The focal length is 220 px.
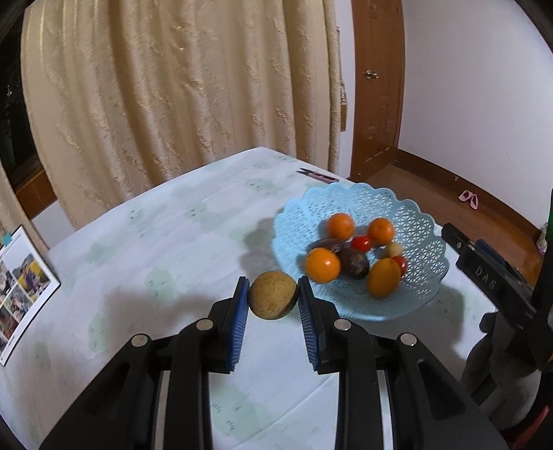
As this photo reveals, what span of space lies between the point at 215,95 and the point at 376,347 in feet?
2.707

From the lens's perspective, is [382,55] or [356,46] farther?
[382,55]

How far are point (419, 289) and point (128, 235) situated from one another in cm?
46.4

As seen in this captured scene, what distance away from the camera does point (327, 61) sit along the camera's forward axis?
74.9cm

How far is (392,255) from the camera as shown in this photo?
9.85 inches

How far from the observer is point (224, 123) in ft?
2.459

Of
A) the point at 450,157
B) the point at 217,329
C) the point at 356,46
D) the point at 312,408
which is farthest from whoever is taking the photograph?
the point at 450,157

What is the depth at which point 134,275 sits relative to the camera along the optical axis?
0.910 ft

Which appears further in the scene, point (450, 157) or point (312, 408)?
point (450, 157)

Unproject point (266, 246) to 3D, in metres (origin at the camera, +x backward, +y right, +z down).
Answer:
(-0.309, -0.014, 0.030)

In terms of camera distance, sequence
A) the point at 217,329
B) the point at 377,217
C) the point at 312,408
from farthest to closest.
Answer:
1. the point at 377,217
2. the point at 312,408
3. the point at 217,329

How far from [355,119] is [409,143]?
111.0 cm

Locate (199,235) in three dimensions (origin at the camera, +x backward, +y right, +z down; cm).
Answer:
(-33.8, -12.4, 1.6)

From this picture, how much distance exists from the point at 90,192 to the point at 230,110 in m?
0.570

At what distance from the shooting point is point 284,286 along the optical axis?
0.370ft

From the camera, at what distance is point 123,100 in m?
0.466

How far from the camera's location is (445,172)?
176.6 centimetres

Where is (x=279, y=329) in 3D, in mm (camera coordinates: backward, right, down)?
(-214, 4, 111)

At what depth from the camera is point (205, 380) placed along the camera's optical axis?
0.170 ft

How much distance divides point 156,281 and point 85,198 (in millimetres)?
513

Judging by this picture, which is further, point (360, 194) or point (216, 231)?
point (216, 231)

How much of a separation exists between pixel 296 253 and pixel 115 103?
2.213ft

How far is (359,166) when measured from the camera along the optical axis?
1.662 meters
